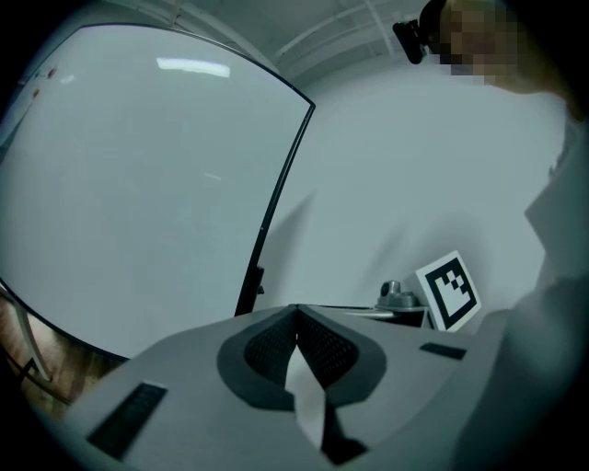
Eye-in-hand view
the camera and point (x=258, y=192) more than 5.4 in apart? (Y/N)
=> Y
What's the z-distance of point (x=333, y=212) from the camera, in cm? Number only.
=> 57.8
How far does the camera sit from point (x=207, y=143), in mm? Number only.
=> 242
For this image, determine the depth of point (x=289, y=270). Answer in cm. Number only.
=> 62.7
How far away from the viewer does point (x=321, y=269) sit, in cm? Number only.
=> 53.8
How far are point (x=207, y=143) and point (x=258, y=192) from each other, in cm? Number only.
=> 16.2
